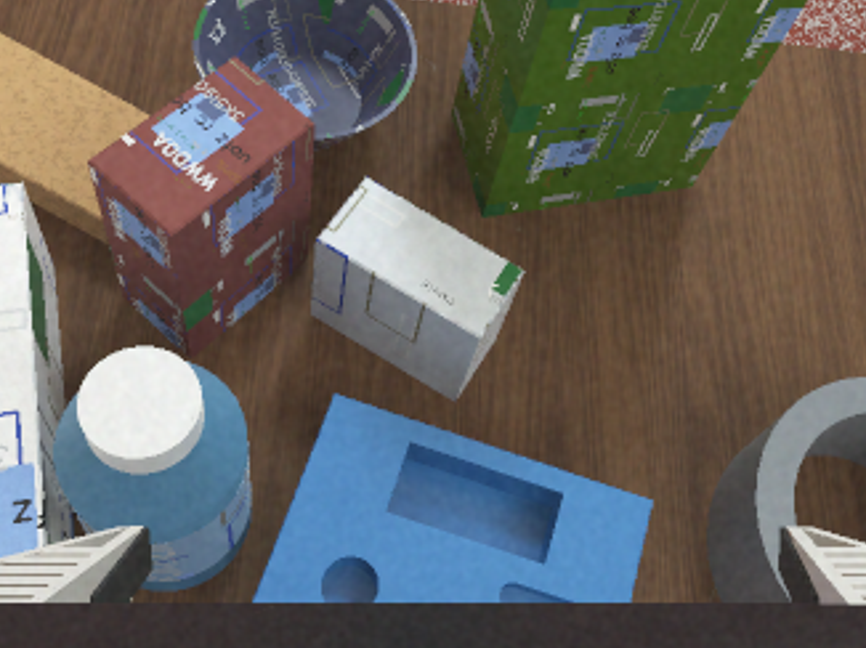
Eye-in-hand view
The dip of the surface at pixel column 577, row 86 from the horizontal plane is 90 deg.
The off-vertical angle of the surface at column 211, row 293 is 0 deg.
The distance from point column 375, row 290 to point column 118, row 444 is 11 cm.
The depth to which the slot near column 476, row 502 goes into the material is 2 cm.
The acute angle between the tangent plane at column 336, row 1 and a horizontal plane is 63 deg.
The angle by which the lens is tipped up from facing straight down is 26 deg.
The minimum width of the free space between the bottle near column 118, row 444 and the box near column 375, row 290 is 6 cm.
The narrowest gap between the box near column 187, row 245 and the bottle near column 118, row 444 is 3 cm.
